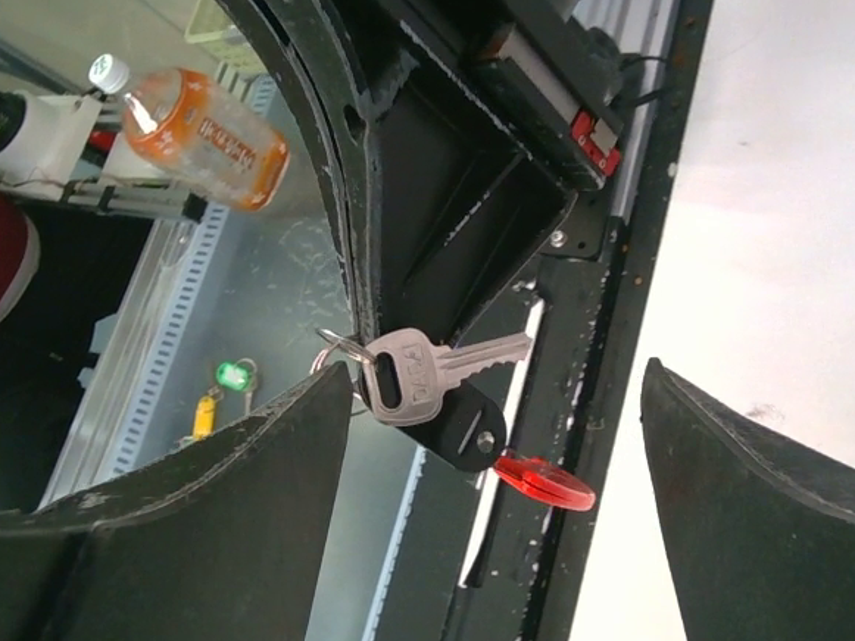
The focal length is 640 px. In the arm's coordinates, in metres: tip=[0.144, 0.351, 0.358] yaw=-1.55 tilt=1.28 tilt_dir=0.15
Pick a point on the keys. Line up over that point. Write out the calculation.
Keys: pixel (420, 369)
Where the gripper would land: (685, 486)
Error right in the picture ≈ -0.028 m
Error up in the picture ≈ 0.008 m
Picture right, in the arm's axes = (cos(yaw), sin(yaw)) = (cos(-1.55), sin(-1.55)) = (0.021, -1.000)
Picture up, in the arm's axes = (-sin(yaw), cos(yaw)) = (1.000, 0.021)
Move = error right × picture right + error up × picture up = -0.028 × (0.021, -1.000) + 0.008 × (1.000, 0.021) = (0.007, 0.028) m
Goal = tip + move = (0.144, 0.351) + (0.007, 0.028) = (0.151, 0.379) m
Distance to move = √(0.007² + 0.028²) = 0.029 m
Already lined up (within 0.02 m)? 0.029 ≥ 0.02, so no
